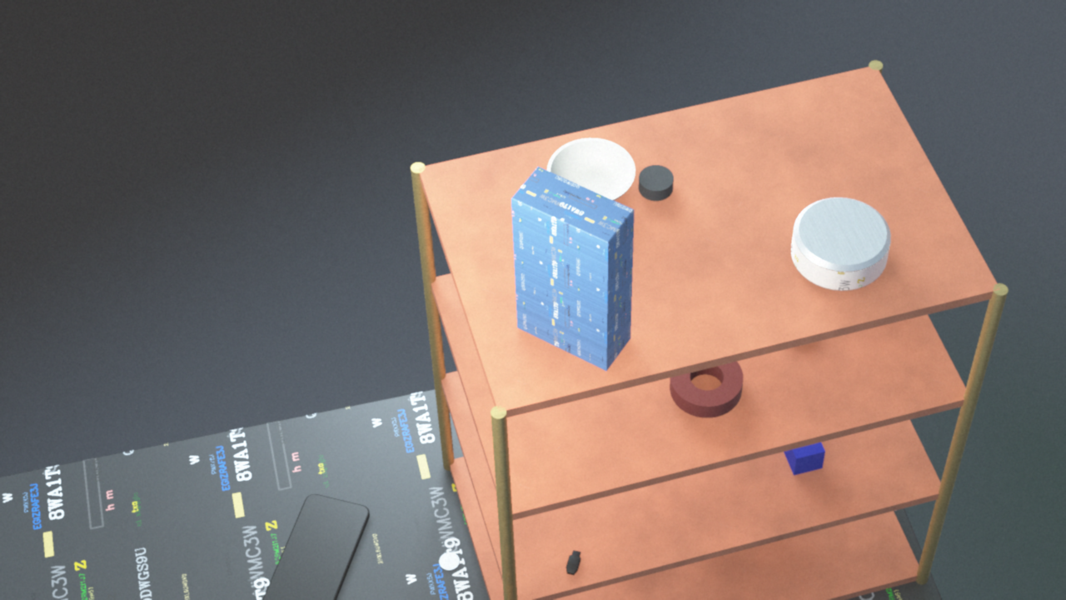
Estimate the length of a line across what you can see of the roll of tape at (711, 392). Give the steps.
True size: about 6.5 cm
Edge pixels: (675, 401), (742, 385)
Apparent size = sqrt((742 - 675)^2 + (401 - 385)^2) = 69 px
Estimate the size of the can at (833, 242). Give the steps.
True size: about 8.3 cm
Edge pixels: (793, 237), (888, 250)
Apparent size = sqrt((888 - 793)^2 + (250 - 237)^2) = 96 px
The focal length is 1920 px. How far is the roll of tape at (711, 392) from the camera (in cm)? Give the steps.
Distance from the camera = focal length * true size / apparent size = 1920 * 6.5 / 69 = 180.9 cm
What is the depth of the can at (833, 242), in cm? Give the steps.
Distance from the camera = focal length * true size / apparent size = 1920 * 8.3 / 96 = 166.0 cm
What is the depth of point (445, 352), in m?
3.300
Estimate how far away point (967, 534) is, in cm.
305.3
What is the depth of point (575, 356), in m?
1.648
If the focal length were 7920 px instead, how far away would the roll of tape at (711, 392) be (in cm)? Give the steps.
Distance from the camera = focal length * true size / apparent size = 7920 * 6.5 / 69 = 746.1 cm
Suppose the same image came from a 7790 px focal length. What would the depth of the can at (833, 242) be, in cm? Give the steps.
Distance from the camera = focal length * true size / apparent size = 7790 * 8.3 / 96 = 673.5 cm
